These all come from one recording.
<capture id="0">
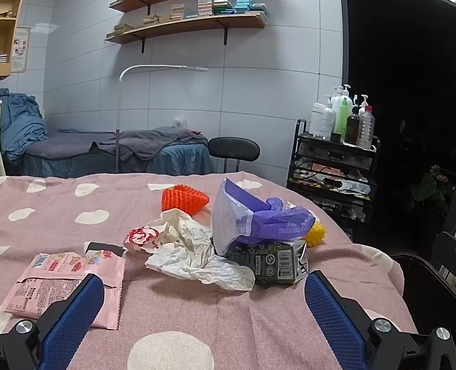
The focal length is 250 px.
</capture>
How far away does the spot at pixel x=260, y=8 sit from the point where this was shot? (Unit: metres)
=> Around 1.197 meters.
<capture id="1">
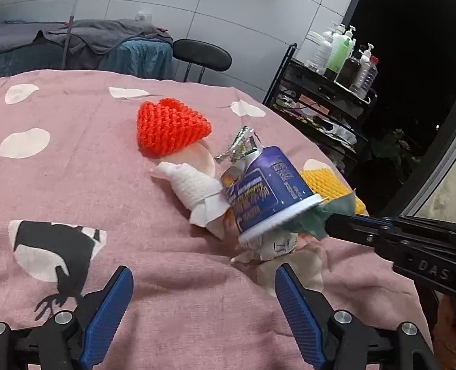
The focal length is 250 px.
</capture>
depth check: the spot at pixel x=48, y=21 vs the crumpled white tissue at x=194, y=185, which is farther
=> The farther one is the spot at pixel x=48, y=21.
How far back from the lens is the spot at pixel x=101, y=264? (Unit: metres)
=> The camera is 0.121 meters from the spot at pixel x=101, y=264.
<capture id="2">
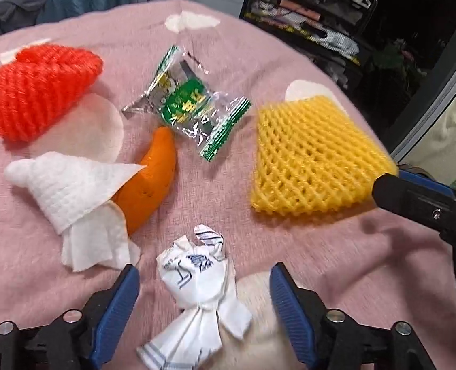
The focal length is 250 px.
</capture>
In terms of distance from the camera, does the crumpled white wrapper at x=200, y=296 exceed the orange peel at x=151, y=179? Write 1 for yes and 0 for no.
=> 0
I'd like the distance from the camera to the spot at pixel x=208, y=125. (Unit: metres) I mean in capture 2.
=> The camera is 0.170 meters from the spot at pixel x=208, y=125.
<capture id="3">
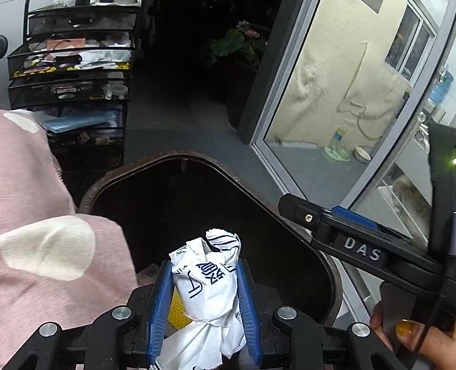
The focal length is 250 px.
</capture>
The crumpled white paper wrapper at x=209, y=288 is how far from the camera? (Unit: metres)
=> The crumpled white paper wrapper at x=209, y=288 sits about 0.103 meters away.
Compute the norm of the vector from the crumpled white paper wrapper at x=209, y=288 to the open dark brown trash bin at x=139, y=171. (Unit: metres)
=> Straight line: 0.236 meters.
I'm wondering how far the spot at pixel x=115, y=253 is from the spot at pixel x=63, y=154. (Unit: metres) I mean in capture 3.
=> ~0.591 meters
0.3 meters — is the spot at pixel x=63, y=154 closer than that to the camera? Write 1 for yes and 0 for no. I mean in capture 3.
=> 0
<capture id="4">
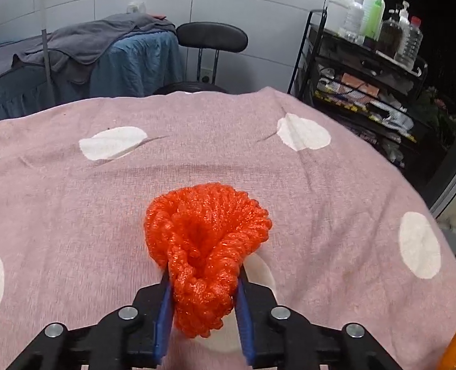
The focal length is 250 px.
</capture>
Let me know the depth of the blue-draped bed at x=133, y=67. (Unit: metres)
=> 0.692 meters.
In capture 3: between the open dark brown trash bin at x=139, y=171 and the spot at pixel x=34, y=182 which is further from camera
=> The open dark brown trash bin at x=139, y=171, I'd say.
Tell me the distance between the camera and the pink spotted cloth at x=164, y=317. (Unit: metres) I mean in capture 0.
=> 0.198 meters from the camera.
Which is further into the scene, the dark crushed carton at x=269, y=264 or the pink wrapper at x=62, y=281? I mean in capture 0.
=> That would be the dark crushed carton.
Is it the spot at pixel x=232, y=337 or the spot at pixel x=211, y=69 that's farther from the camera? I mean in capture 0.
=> The spot at pixel x=211, y=69.
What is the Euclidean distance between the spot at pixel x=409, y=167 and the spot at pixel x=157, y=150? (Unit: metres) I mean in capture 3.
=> It's about 1.317 meters.
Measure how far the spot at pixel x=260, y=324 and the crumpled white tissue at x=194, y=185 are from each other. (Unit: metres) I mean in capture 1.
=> Straight line: 0.138 meters.
